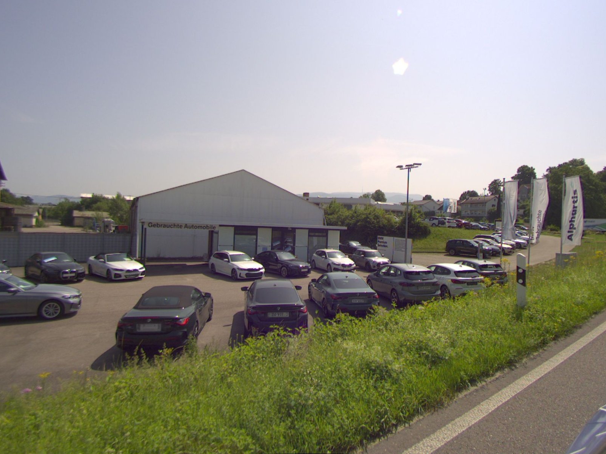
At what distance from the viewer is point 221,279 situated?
71.5 feet

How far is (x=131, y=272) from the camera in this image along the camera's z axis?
20.7 metres

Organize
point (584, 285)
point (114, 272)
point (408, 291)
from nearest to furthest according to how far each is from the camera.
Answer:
point (584, 285), point (408, 291), point (114, 272)

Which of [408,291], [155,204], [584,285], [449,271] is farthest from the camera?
[155,204]

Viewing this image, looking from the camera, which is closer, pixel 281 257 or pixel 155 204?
pixel 281 257

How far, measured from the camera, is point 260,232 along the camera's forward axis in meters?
27.9

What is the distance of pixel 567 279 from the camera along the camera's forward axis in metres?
8.60

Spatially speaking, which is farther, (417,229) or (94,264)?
(417,229)

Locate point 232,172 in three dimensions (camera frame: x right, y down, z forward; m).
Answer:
(-6.28, -4.70, 33.67)

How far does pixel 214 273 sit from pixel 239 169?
1267 centimetres

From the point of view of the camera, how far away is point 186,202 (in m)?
32.0

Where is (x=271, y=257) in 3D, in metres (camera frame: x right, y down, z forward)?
(-2.04, 1.90, 24.34)

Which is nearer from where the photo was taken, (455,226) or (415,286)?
(415,286)

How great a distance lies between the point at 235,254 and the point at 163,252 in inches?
438

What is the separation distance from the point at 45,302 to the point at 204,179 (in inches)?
832

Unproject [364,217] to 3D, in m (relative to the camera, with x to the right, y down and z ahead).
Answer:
(7.98, -1.18, 48.12)

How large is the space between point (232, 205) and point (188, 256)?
18.7 ft

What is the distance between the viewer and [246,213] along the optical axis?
3426 centimetres

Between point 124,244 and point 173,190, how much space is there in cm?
557

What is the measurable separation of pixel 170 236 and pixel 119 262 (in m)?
10.5

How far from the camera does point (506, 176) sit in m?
23.0

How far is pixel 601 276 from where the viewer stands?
9.11 metres

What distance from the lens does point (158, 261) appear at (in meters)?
29.0
